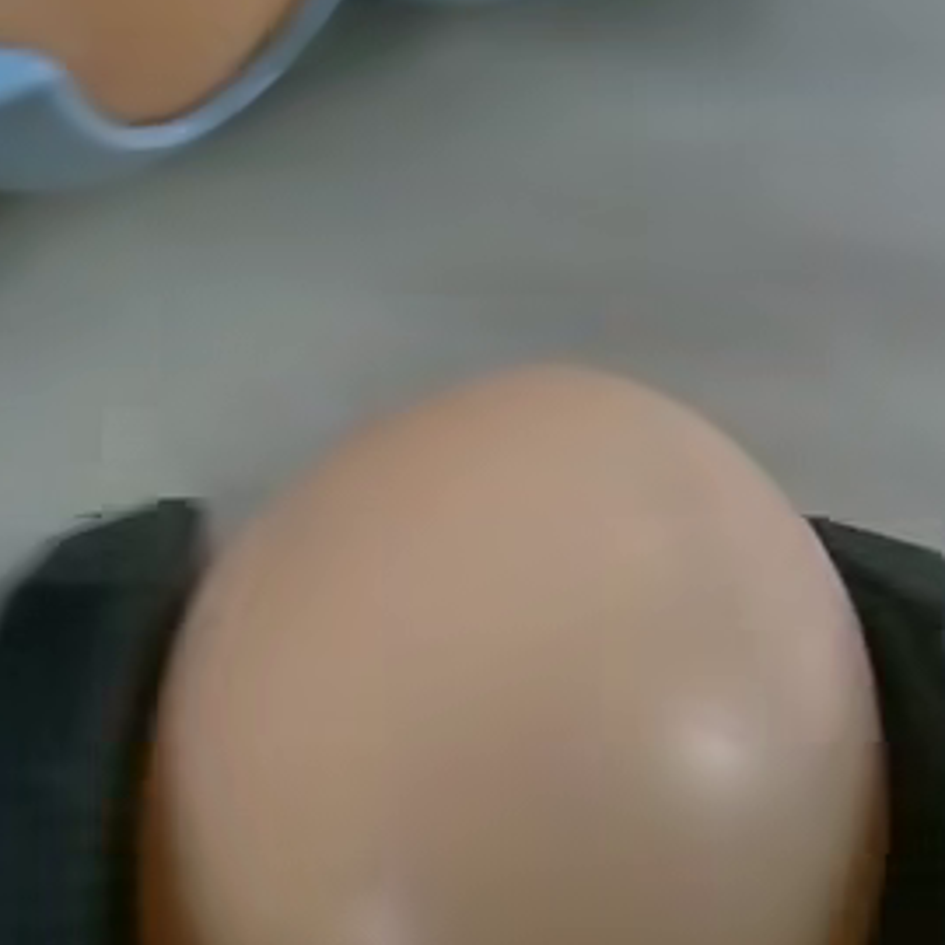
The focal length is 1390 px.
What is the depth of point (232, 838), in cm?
6.9
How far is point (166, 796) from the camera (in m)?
0.072
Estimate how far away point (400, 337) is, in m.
0.112
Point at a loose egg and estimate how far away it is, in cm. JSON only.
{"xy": [502, 796], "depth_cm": 6.7}
